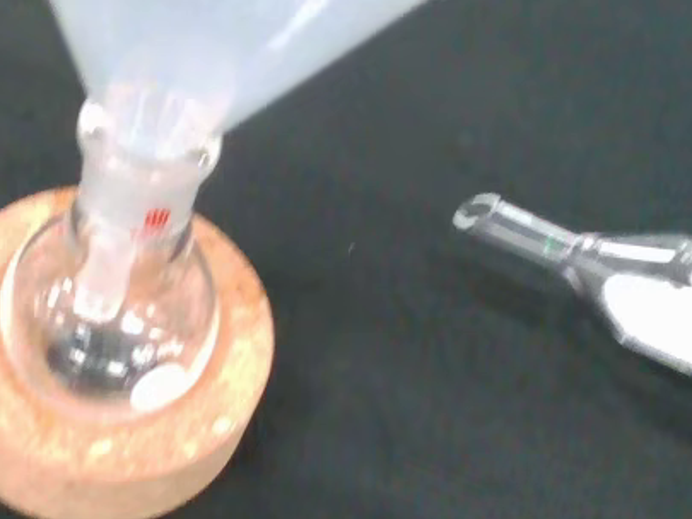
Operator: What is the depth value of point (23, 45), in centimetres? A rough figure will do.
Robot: 32 cm from the camera.
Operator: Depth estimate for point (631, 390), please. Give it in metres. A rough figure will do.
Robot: About 0.31 m from the camera.
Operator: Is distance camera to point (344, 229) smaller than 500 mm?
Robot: yep
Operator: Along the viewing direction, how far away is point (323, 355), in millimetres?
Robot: Looks like 287 mm.
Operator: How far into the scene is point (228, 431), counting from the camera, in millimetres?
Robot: 232 mm.
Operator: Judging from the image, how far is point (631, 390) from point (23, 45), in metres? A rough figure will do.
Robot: I'd say 0.21 m.
